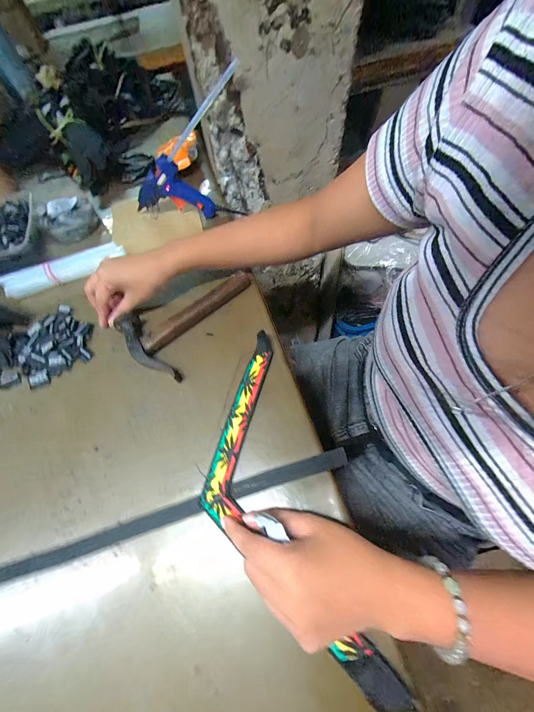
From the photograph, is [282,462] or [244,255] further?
[244,255]

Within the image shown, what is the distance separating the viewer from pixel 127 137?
649 millimetres

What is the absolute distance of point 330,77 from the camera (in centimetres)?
35.7

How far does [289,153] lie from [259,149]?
53mm

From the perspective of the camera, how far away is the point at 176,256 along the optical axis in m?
0.334

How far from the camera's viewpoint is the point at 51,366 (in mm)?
349

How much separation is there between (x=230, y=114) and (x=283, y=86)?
78mm

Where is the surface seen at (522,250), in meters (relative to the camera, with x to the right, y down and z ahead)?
(0.137, -0.057, 0.142)

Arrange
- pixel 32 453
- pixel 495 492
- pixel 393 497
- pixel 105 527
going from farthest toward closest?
pixel 393 497, pixel 32 453, pixel 105 527, pixel 495 492

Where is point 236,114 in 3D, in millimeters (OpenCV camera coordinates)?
(-42, -334, 367)

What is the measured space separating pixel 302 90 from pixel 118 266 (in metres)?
0.344

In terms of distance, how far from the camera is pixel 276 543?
20.7cm

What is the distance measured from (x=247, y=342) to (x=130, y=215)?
0.362 m

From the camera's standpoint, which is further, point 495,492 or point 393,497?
point 393,497

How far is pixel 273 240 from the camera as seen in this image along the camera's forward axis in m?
0.344

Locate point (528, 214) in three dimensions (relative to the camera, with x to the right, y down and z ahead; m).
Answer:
(0.138, -0.075, 0.139)

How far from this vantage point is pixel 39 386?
0.344 metres

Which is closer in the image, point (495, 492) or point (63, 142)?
point (495, 492)

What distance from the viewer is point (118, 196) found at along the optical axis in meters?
0.554

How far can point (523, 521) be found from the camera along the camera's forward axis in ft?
0.520

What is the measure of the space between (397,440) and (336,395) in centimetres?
13.5

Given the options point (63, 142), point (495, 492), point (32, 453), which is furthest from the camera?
point (63, 142)

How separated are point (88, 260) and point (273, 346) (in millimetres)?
338
